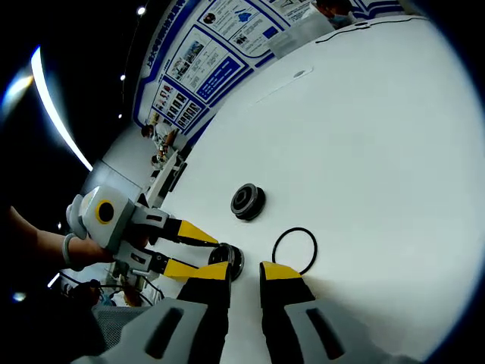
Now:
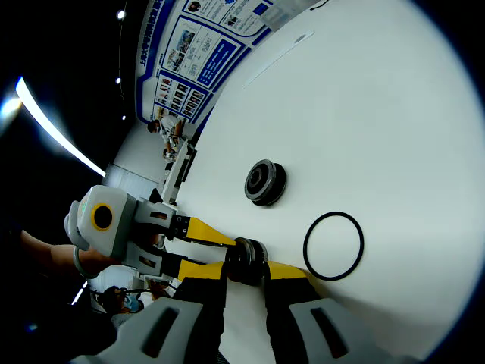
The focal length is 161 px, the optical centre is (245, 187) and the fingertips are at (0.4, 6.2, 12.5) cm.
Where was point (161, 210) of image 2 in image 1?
[156, 214]
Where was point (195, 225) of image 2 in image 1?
[185, 227]
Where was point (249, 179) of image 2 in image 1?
[235, 198]
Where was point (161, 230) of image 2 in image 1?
[154, 230]
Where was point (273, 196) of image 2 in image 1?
[253, 213]
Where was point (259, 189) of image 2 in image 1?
[242, 207]
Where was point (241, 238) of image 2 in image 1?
[225, 243]
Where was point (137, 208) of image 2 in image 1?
[134, 211]
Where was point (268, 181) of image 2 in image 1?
[250, 201]
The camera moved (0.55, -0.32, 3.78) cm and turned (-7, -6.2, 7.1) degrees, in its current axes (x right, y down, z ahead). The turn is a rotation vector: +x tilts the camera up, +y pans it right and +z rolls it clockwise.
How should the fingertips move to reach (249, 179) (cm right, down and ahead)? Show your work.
Same point in image 1: (235, 198)
Lens distortion: small
With the camera's turn undone = (235, 198) rotated by (7, 6.2, -7.1) degrees = (253, 178)
Shift in x = 253 - 249 = 4 px, too small to triangulate
Depth ≈ 15.7 cm
Right of the camera = (x - centre x) × depth / focal length = (249 - 245) × 15.7 / 161 = 0.4 cm
Down from the camera = (y - centre y) × depth / focal length = (179 - 187) × 15.7 / 161 = -0.8 cm
From the fingertips = (right, down, depth) - fingertips = (0.4, -0.8, 15.7) - (0.4, 6.2, 12.5) = (0.0, -7.0, 3.2) cm
Between the fingers? no
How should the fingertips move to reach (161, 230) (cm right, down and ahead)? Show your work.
Same point in image 1: (154, 230)
Lens distortion: noticeable, but triangulation still works here
With the camera's turn undone = (154, 230) rotated by (7, 6.2, -7.1) degrees = (182, 217)
Shift in x = 182 - 161 = 21 px
Pixels from centre = 182 - 245 = -63 px
Depth = (focal length × move right - pixels from centre × move ahead) / shift = (161 × 0.55 - (-63) × 3.78) / 21 = (88.55 - (-238.14)) / 21 = 326.69 / 21 = 15.6 cm
Right of the camera ≈ -9.3 cm
Down from the camera ≈ 4.7 cm
From the fingertips = (right, down, depth) - fingertips = (-9.3, 4.7, 15.6) - (0.4, 6.2, 12.5) = (-9.7, -1.5, 3.1) cm
Between the fingers? no
